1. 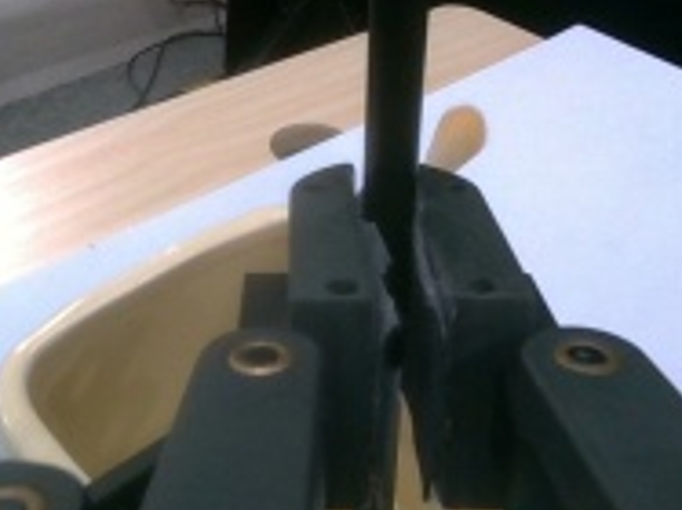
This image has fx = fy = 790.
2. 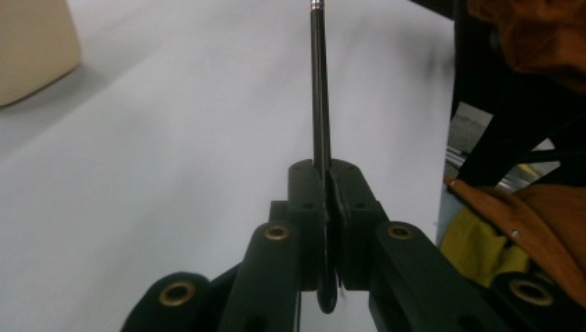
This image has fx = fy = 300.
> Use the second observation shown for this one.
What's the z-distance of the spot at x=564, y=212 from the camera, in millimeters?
320
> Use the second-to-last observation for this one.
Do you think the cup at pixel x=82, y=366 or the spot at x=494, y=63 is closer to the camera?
cup at pixel x=82, y=366
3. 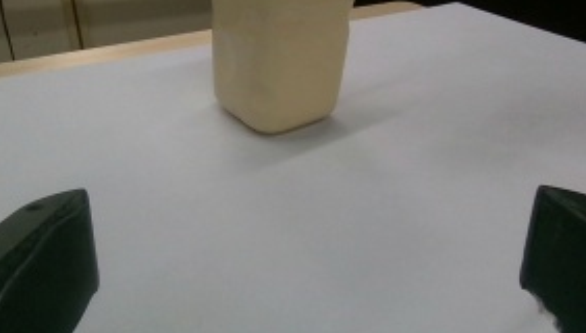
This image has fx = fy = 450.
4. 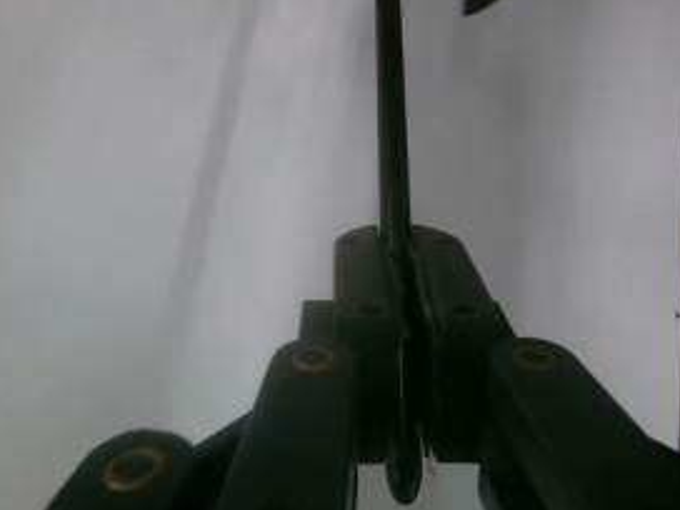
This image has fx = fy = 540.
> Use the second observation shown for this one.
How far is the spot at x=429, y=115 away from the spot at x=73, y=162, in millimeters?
311
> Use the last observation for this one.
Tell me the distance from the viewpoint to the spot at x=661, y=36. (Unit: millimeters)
210
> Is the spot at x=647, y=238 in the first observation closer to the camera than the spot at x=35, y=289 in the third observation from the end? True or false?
false
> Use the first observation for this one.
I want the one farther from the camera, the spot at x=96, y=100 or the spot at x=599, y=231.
spot at x=96, y=100
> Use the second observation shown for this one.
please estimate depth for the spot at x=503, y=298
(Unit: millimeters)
52
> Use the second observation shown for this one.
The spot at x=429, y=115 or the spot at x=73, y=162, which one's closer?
spot at x=73, y=162
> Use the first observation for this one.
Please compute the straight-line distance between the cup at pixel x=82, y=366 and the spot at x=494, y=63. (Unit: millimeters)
439
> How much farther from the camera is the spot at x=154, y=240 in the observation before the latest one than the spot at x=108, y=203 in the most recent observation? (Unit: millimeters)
88
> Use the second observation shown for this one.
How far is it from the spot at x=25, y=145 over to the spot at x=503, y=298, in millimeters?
244
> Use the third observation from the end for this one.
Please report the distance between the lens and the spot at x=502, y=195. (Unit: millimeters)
380
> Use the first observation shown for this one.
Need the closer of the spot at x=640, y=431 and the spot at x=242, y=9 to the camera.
spot at x=640, y=431
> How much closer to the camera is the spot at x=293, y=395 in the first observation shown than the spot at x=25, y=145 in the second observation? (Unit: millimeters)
117
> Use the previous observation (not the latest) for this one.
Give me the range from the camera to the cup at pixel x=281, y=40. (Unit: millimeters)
296
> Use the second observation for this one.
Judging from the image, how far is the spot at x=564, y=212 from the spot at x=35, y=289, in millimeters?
452
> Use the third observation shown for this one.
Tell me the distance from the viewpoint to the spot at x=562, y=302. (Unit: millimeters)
83
